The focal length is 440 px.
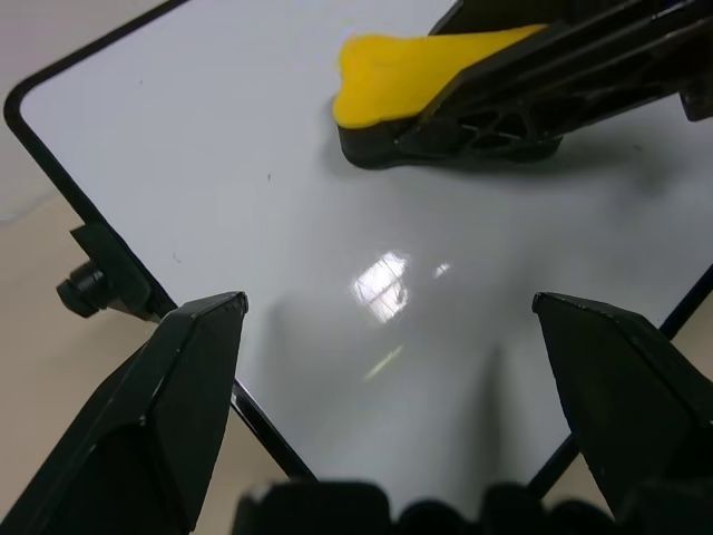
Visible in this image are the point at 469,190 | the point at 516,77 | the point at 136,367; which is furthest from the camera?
the point at 469,190

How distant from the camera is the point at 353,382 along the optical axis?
115 millimetres

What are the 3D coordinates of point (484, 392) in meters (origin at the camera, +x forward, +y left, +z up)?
(0.115, -0.034, -0.032)

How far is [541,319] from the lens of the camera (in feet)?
0.33

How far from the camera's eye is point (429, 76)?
122 mm

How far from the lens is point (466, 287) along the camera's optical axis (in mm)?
126

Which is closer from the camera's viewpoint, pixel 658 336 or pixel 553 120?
pixel 658 336

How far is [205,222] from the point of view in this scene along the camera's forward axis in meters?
0.13

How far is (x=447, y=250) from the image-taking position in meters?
0.13

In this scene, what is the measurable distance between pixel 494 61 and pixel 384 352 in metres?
0.08

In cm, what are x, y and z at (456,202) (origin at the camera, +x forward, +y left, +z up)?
(13.6, -3.1, 2.1)

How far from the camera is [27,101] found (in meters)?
0.14

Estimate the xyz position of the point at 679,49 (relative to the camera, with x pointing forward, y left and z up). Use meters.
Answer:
(0.088, -0.066, 0.045)

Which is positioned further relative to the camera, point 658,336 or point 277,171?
point 277,171

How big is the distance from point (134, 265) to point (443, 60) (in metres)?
0.10

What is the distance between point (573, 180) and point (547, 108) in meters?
0.04

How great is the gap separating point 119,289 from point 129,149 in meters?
0.05

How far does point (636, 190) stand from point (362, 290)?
0.296 ft

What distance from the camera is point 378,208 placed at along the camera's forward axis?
0.443ft

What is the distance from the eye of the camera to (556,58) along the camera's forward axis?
0.308 feet

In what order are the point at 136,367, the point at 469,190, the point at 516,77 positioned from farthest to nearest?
the point at 469,190, the point at 516,77, the point at 136,367

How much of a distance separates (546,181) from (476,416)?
7.6 centimetres

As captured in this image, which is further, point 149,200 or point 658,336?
point 149,200
